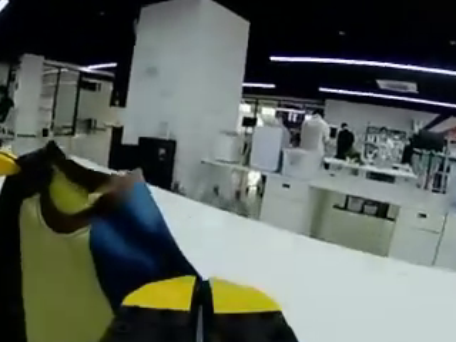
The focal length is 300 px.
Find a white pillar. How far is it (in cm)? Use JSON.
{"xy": [184, 96], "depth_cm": 295.9}
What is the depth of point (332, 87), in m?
5.629
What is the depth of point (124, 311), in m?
0.079
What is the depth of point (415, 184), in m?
4.004
